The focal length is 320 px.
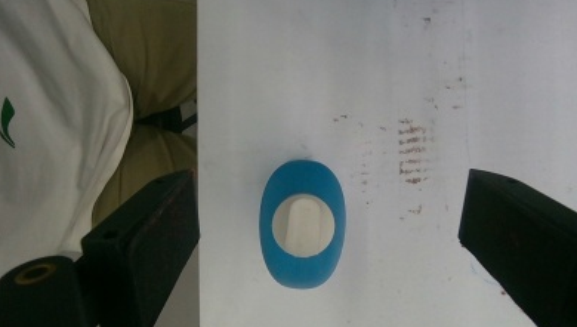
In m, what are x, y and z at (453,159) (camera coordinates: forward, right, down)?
(0.353, 0.185, -0.005)

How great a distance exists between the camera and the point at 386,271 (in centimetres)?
35.3

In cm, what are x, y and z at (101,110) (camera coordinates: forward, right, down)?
(42.5, -24.4, -6.9)

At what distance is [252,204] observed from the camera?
36.1 centimetres

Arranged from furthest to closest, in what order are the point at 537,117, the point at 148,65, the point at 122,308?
the point at 148,65
the point at 537,117
the point at 122,308

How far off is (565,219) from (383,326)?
335mm

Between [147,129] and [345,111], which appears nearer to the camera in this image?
[345,111]

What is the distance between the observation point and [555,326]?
2.57 inches

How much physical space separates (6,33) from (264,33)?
0.278 m

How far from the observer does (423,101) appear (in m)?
0.355

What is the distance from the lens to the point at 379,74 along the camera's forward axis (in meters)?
0.358

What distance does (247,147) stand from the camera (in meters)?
0.363

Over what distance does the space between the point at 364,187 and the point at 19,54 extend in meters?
0.408

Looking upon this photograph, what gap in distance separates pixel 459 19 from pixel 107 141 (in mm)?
461

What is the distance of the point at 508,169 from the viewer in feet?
1.150

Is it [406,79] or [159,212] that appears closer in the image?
[159,212]

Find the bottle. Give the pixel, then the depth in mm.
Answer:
[304, 268], 190 mm

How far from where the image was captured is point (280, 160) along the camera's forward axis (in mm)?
361
